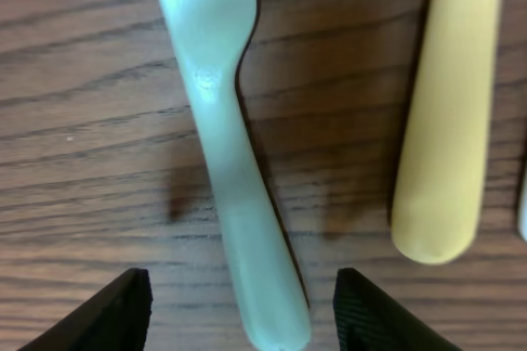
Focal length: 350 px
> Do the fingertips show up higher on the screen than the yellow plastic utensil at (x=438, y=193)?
No.
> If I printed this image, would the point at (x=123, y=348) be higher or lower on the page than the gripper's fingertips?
Lower.
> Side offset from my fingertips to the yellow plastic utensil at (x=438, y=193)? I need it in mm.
53 mm right.
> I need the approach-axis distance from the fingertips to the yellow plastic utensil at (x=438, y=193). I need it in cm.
Around 0.8 cm.
